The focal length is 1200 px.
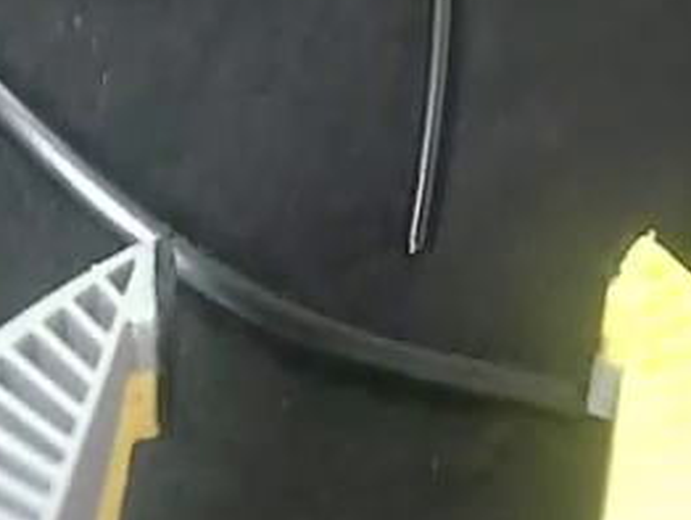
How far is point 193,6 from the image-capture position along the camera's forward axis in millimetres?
161

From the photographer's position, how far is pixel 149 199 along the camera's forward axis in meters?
0.16

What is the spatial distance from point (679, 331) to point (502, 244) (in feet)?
0.21

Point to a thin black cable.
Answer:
[352,333]

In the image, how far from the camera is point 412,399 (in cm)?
16.5

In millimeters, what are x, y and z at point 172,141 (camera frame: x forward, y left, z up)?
(160, 23, 16)

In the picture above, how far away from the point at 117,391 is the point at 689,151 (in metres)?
0.10

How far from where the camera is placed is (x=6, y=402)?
0.10 metres

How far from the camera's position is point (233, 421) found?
161 mm

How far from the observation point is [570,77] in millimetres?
170

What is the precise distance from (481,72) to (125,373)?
0.259ft

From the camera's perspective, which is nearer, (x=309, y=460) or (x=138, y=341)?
(x=138, y=341)

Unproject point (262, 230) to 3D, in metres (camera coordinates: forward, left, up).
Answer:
(0.162, 0.011, 0.004)

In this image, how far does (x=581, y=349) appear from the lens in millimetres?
170

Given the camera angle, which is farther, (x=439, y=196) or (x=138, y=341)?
(x=439, y=196)

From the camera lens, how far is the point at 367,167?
165mm

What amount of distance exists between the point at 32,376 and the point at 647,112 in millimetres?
104
